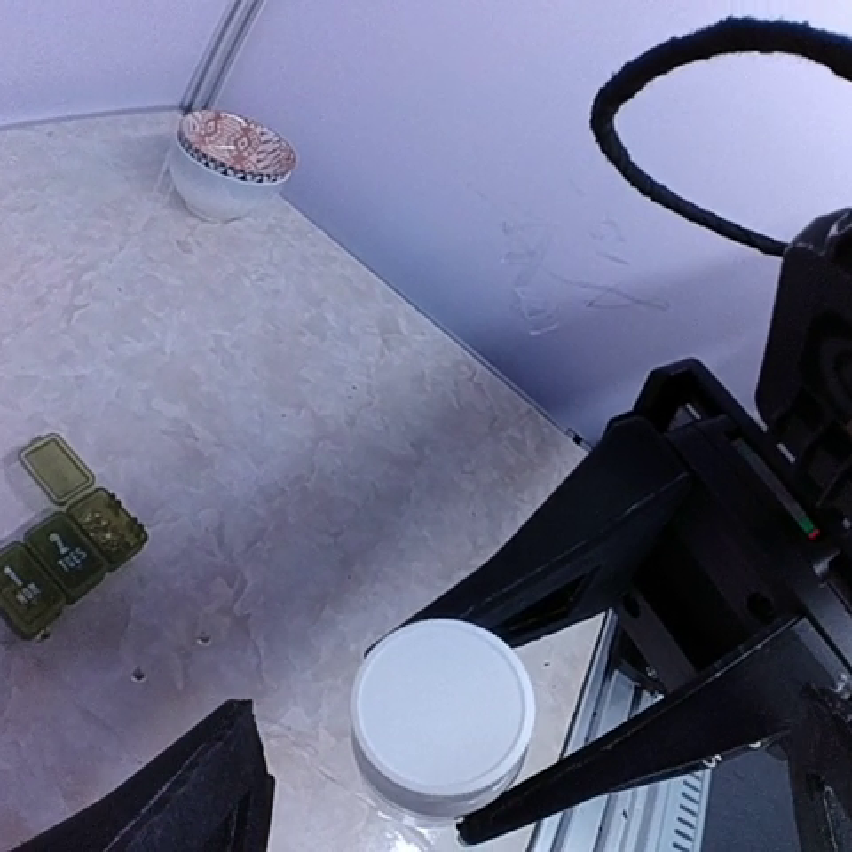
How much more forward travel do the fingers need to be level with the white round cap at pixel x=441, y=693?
approximately 0.7 cm
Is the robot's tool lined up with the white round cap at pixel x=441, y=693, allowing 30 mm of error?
yes
